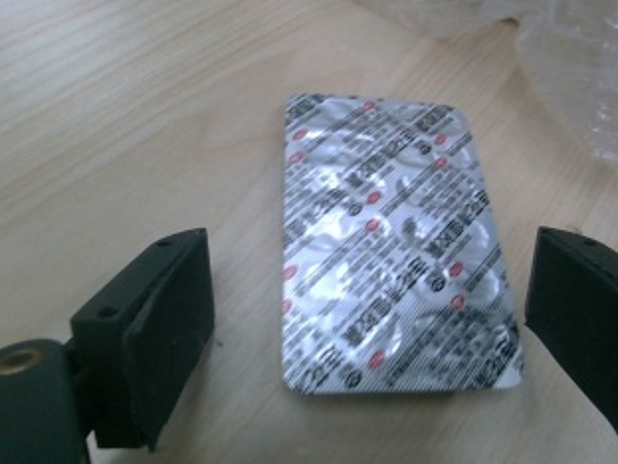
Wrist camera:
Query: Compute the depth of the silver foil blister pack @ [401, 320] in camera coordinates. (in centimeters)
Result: Maybe 10.1 centimeters.
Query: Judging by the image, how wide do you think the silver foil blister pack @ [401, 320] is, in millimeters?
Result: roughly 56 millimeters
